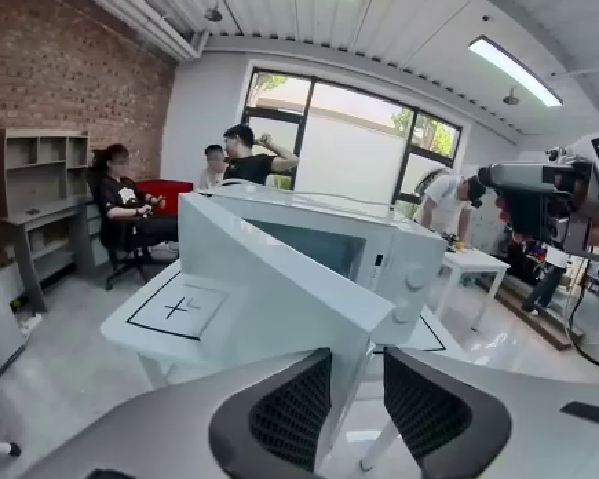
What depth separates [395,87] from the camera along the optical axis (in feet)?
8.153

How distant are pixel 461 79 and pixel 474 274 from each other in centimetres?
302.5

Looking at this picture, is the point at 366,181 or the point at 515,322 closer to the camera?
the point at 515,322

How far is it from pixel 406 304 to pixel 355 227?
0.590 ft

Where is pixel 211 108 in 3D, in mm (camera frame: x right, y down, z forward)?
(-1372, -1905, 2834)

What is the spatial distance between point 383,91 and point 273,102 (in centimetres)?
168.7

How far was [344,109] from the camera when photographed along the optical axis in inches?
114.80

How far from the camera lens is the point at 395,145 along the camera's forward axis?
3.004 metres

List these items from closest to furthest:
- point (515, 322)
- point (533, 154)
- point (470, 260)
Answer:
point (470, 260), point (515, 322), point (533, 154)

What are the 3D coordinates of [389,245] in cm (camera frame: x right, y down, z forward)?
(15.4, 1.0, 33.7)

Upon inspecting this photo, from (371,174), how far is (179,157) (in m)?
3.019

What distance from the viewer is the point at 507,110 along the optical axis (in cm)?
191.3

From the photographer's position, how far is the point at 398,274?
1.103 ft

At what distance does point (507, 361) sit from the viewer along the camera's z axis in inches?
45.19

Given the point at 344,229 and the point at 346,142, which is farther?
the point at 346,142

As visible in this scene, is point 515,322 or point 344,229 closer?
point 344,229

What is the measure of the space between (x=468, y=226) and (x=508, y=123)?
9.030 feet

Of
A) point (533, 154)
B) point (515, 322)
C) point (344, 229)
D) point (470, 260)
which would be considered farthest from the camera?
point (533, 154)

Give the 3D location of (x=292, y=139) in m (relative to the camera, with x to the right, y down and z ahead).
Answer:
(-0.153, -1.544, 3.133)

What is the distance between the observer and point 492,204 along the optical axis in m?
2.398

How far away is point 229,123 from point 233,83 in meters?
0.596

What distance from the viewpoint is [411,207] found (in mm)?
3303

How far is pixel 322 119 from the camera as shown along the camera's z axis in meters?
2.991
